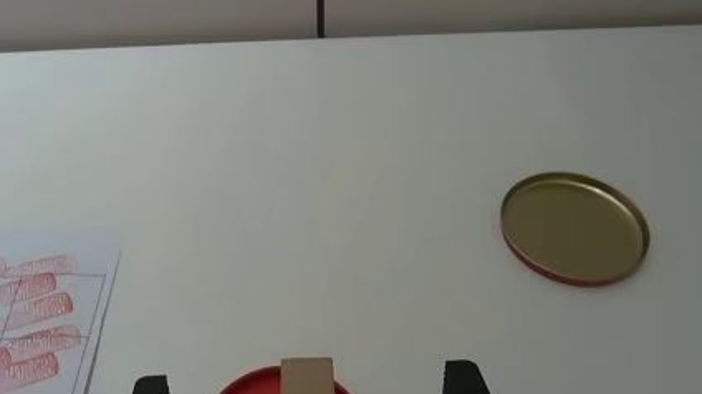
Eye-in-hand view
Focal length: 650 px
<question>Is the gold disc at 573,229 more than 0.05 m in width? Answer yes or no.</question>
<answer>Yes.</answer>
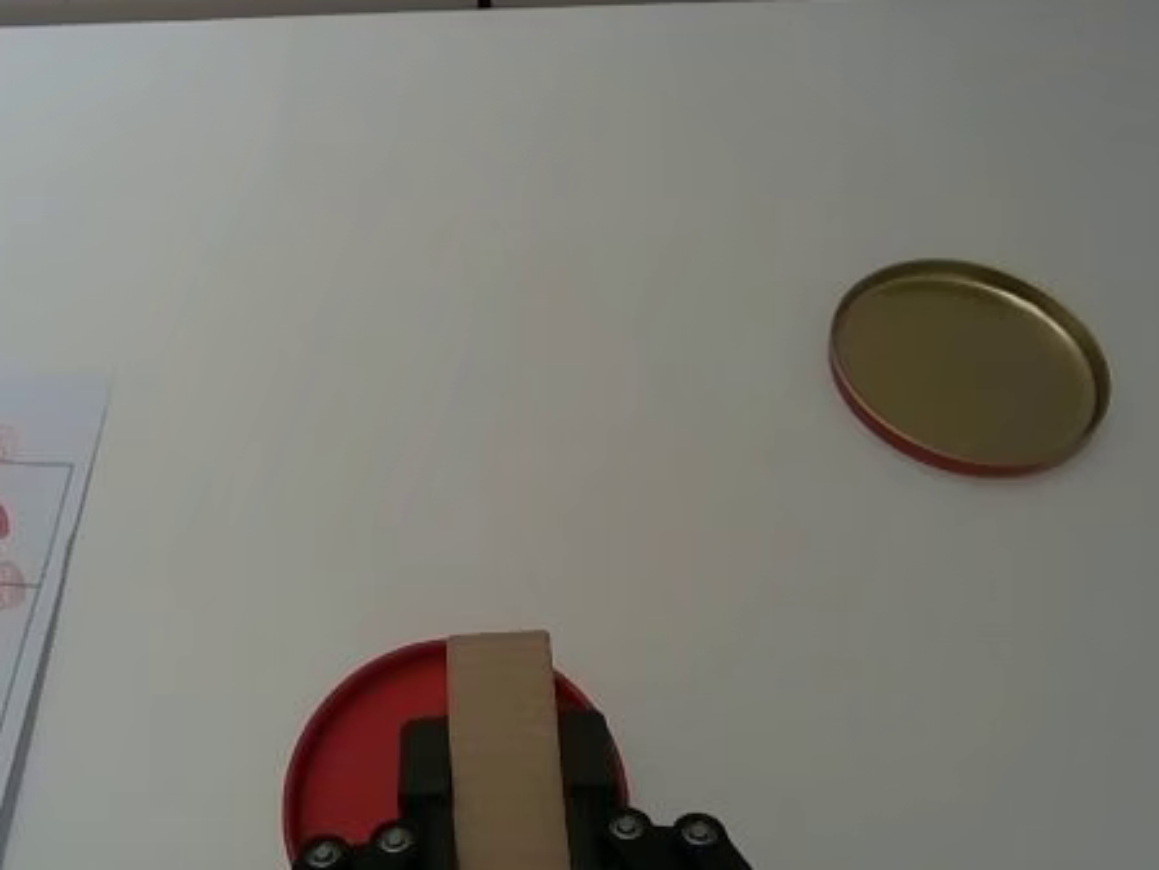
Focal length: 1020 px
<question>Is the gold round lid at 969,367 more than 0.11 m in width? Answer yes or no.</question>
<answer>No.</answer>
